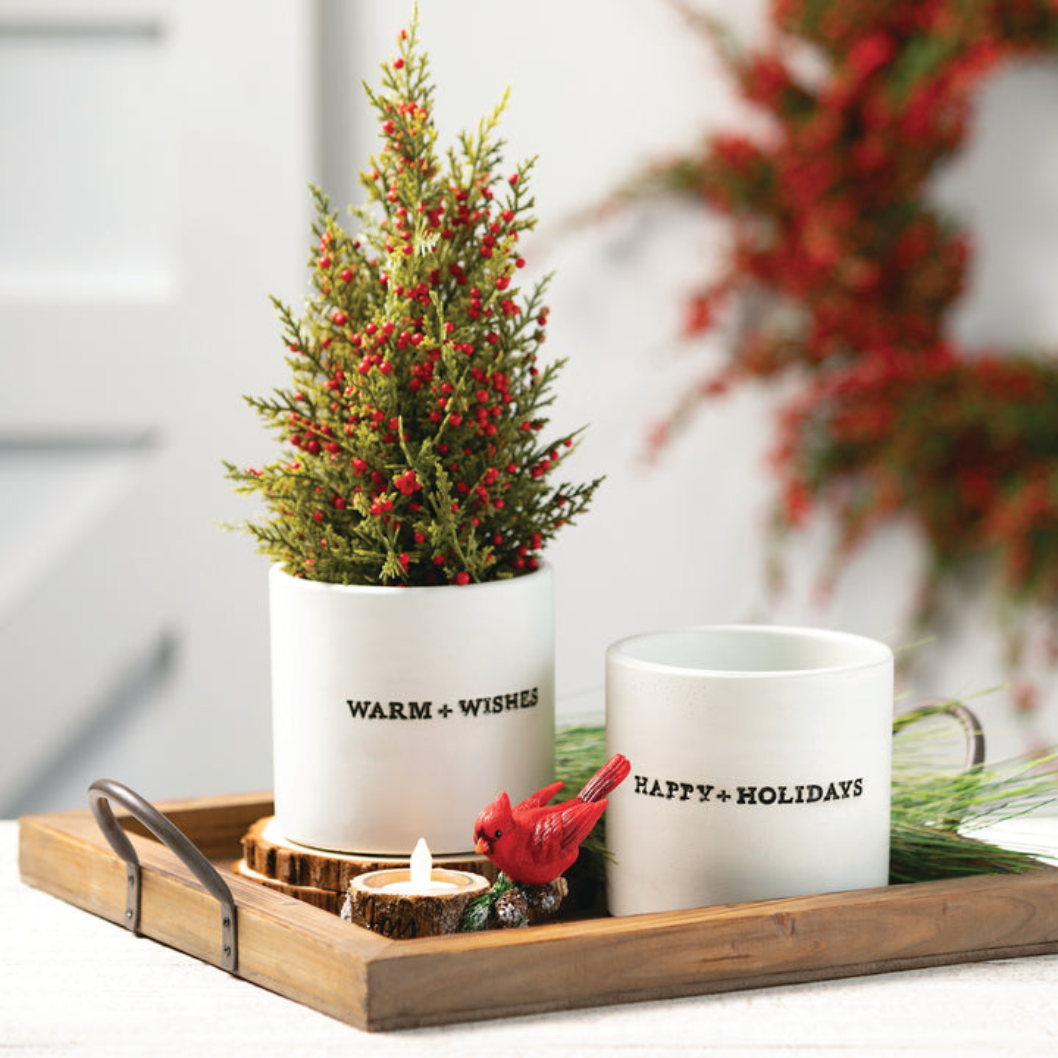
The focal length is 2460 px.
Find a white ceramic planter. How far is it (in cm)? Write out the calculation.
Location: (407, 707)
Edge pixels: (275, 781), (551, 628)
Span in the image = sqrt((551 - 275)**2 + (781 - 628)**2) = 316 px
Real span ~ 12.7 cm
Distance = focal length * real span / span in the image = 2460 * 12.7 / 316 = 98.9 cm
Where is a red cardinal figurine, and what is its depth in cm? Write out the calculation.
Location: (544, 828)
Edge pixels: (491, 860), (631, 766)
Span in the image = sqrt((631 - 491)**2 + (860 - 766)**2) = 169 px
Real span ~ 6.5 cm
Distance = focal length * real span / span in the image = 2460 * 6.5 / 169 = 94.6 cm
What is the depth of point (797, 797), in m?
0.94
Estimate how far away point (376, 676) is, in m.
0.98
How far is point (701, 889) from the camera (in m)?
0.94
